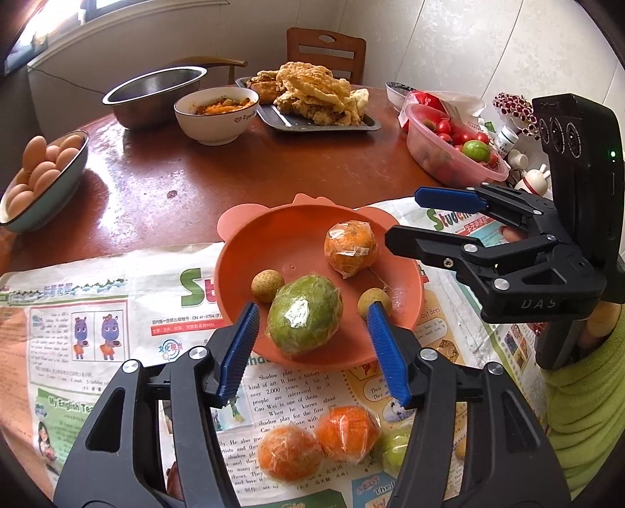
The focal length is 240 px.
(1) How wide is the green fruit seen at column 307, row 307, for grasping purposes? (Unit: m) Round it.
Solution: Probably around 0.05 m.
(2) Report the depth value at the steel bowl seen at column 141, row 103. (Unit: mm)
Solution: About 225 mm from the camera.
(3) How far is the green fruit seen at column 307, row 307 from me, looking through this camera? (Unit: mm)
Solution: Looks like 131 mm.
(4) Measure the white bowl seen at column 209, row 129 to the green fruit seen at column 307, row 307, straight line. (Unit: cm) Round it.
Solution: 24 cm or so.
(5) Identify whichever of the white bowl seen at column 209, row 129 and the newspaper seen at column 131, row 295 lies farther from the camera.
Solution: The more distant is the white bowl.
